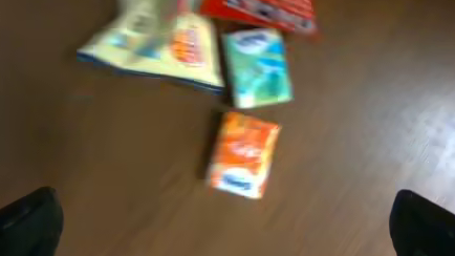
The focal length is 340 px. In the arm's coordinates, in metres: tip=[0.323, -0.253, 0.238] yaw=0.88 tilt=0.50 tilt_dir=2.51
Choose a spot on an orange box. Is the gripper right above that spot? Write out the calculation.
Orange box: at (244, 154)
Spot straight below the gripper: (233, 134)
Gap right in the image: about 0.011 m
Gap up in the image: about -0.020 m
Image right, in the arm's axes = (cos(yaw), sin(yaw)) = (cos(0.88), sin(0.88)) = (0.637, 0.771)
Image up, in the arm's axes = (-sin(yaw), cos(yaw)) = (-0.771, 0.637)
Move = gap right * image right + gap up * image up = 0.011 * (0.637, 0.771) + (-0.020) * (-0.771, 0.637) = (0.022, -0.004) m
Target = tip + move = (0.323, -0.253) + (0.022, -0.004) = (0.345, -0.257) m
Length of the move = sqrt(0.022^2 + (-0.004)^2) = 0.022 m
Lined up (within 0.02 m)? 0.022 >= 0.02, so no
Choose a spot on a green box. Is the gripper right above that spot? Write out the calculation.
Green box: at (257, 66)
Spot straight below the gripper: (233, 134)
Gap right in the image: about 0.023 m
Gap up in the image: about 0.066 m
Image right, in the arm's axes = (cos(yaw), sin(yaw)) = (cos(0.88), sin(0.88)) = (0.637, 0.771)
Image up, in the arm's axes = (-sin(yaw), cos(yaw)) = (-0.771, 0.637)
Move = gap right * image right + gap up * image up = 0.023 * (0.637, 0.771) + 0.066 * (-0.771, 0.637) = (-0.036, 0.060) m
Target = tip + move = (0.323, -0.253) + (-0.036, 0.060) = (0.287, -0.193) m
Length of the move = sqrt((-0.036)^2 + 0.060^2) = 0.070 m
Lined up (within 0.02 m)? 0.070 >= 0.02, so no
